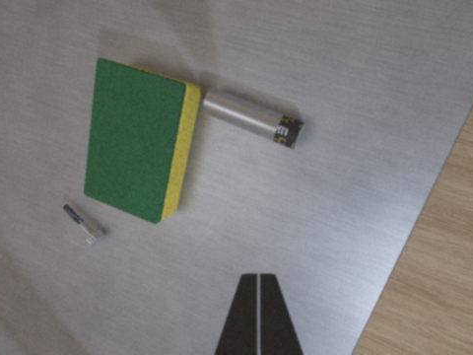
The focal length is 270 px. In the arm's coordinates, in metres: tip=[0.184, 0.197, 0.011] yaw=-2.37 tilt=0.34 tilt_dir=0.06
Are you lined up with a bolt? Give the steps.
Bolt: pixel (85, 226)
Spot straight below the gripper: (294, 201)
Error right in the image ~ -0.181 m
Error up in the image ~ -0.034 m
Image right, in the arm's axes = (cos(yaw), sin(yaw)) = (cos(-2.37), sin(-2.37)) = (-0.717, -0.697)
Image up, in the arm's axes = (-sin(yaw), cos(yaw)) = (0.697, -0.717)
Move = error right * image right + error up * image up = -0.181 * (-0.717, -0.697) + (-0.034) * (0.697, -0.717) = (0.106, 0.151) m
Goal = tip + move = (0.184, 0.197) + (0.106, 0.151) = (0.290, 0.348) m
Distance to move = sqrt(0.106**2 + 0.151**2) = 0.184 m
Lined up (within 0.02 m)? 0.184 >= 0.02, so no
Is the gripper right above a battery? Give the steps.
Battery: pixel (253, 117)
Spot straight below the gripper: (294, 201)
Error right in the image ~ -0.025 m
Error up in the image ~ 0.058 m
Image right, in the arm's axes = (cos(yaw), sin(yaw)) = (cos(-2.37), sin(-2.37)) = (-0.717, -0.697)
Image up, in the arm's axes = (-sin(yaw), cos(yaw)) = (0.697, -0.717)
Move = error right * image right + error up * image up = -0.025 * (-0.717, -0.697) + 0.058 * (0.697, -0.717) = (0.058, -0.024) m
Goal = tip + move = (0.184, 0.197) + (0.058, -0.024) = (0.242, 0.173) m
Distance to move = sqrt(0.058**2 + (-0.024)**2) = 0.063 m
Lined up (within 0.02 m)? 0.063 >= 0.02, so no
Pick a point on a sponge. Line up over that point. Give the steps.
Sponge: pixel (139, 139)
Spot straight below the gripper: (294, 201)
Error right in the image ~ -0.102 m
Error up in the image ~ 0.044 m
Image right, in the arm's axes = (cos(yaw), sin(yaw)) = (cos(-2.37), sin(-2.37)) = (-0.717, -0.697)
Image up, in the arm's axes = (-sin(yaw), cos(yaw)) = (0.697, -0.717)
Move = error right * image right + error up * image up = -0.102 * (-0.717, -0.697) + 0.044 * (0.697, -0.717) = (0.104, 0.040) m
Goal = tip + move = (0.184, 0.197) + (0.104, 0.040) = (0.288, 0.237) m
Distance to move = sqrt(0.104**2 + 0.040**2) = 0.111 m
Lined up before the move (within 0.02 m)? 0.111 >= 0.02, so no
